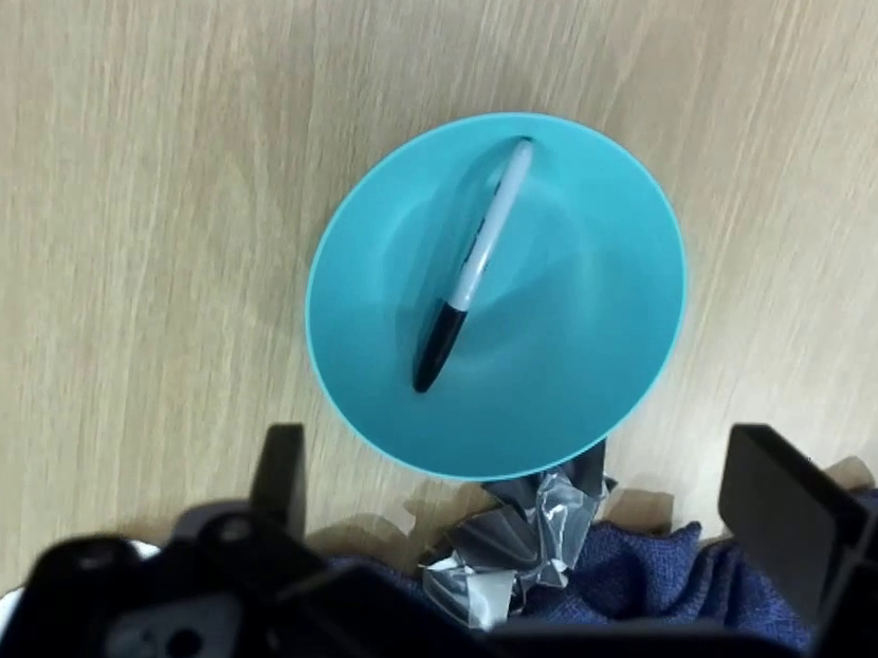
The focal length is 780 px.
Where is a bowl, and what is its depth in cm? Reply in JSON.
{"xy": [592, 331], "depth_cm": 39.4}
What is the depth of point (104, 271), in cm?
38.0
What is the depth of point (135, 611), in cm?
10.5
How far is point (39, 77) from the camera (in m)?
0.346
